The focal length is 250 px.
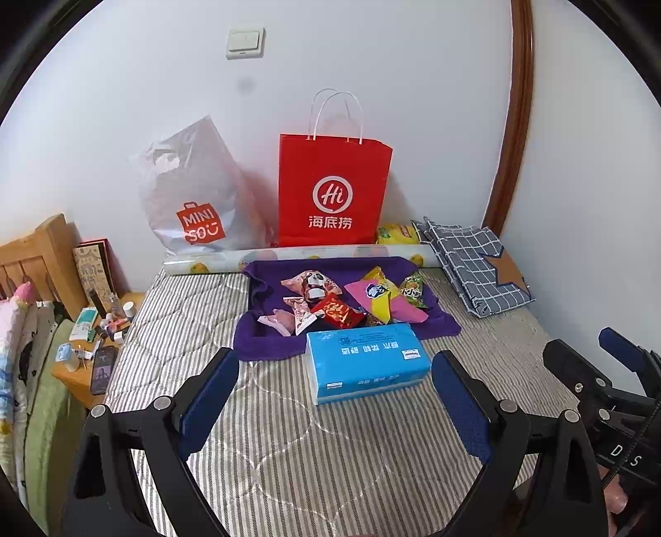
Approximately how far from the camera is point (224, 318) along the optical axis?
1.352 ft

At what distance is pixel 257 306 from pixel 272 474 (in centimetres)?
27.6

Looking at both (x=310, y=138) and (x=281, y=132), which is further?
(x=281, y=132)

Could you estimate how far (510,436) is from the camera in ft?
0.17

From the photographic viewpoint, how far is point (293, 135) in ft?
1.57

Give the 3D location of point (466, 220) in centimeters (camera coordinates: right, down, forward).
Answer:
(44.5, -20.6, 76.8)

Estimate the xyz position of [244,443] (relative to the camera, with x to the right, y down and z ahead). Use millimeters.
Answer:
(-111, 196, 249)

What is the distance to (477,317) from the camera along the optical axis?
483 millimetres

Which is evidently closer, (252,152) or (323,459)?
(323,459)

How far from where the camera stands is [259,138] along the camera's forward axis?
20.48 inches

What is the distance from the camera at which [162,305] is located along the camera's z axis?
411mm

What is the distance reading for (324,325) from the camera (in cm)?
39.8

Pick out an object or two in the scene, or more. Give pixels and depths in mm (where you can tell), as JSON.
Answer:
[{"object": "purple cloth", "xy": [265, 347], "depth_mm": 344}, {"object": "phone", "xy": [102, 370]}, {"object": "grey plastic bag", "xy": [190, 194], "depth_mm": 405}, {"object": "checked cloth", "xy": [475, 269], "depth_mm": 572}, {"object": "little wooden table", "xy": [83, 384]}, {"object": "red paper bag", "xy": [335, 194], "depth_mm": 518}]

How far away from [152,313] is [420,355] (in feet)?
1.54

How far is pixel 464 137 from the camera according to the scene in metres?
0.59

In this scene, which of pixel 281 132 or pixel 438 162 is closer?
pixel 281 132

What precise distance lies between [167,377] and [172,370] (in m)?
0.01

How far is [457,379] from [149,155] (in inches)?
20.64
